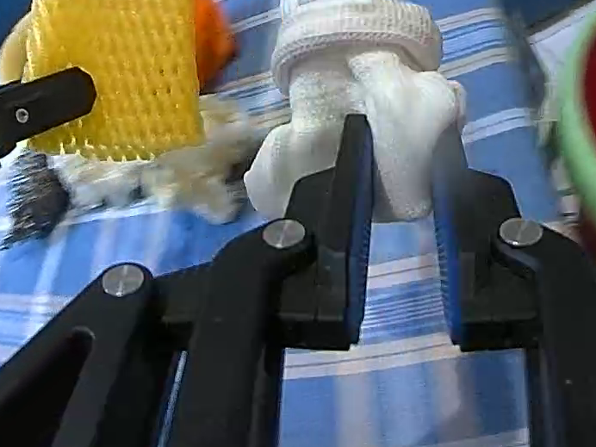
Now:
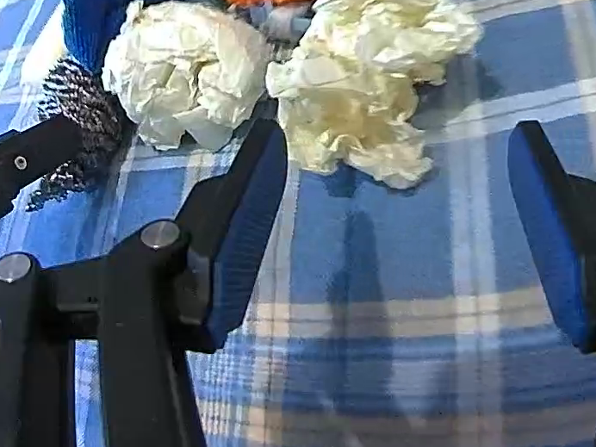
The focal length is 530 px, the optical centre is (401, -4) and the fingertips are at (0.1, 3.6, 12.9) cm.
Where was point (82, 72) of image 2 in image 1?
[36, 158]
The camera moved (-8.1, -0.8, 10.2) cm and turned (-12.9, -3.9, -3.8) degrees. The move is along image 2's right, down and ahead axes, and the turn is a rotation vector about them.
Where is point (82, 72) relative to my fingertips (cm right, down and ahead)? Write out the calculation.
In image 1: (36, 158)
Lens distortion: too large to triangulate
Estimated depth ≈ 20.0 cm
Right of the camera ≈ -14.0 cm
Down from the camera ≈ 3.4 cm
Offset = (right, down, depth) - fingertips = (-14.0, 3.4, 20.0) - (0.1, 3.6, 12.9) = (-14.1, -0.2, 7.1) cm
Is that point where the fingertips would close? no
